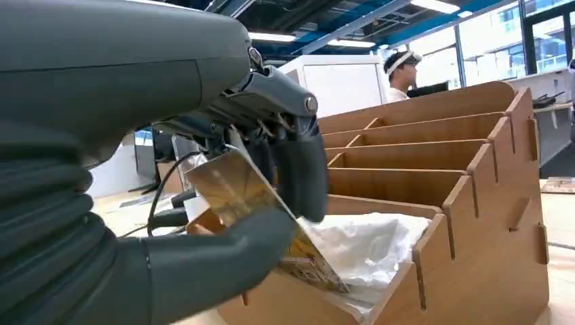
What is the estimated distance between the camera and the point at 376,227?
12.6 cm

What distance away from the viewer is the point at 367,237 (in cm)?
12.8

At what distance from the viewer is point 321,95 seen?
1.735 feet

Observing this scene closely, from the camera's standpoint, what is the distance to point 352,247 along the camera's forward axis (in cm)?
13.2

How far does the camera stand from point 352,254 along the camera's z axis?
131 millimetres

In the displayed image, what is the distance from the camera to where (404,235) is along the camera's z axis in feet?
0.380

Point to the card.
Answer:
(234, 184)
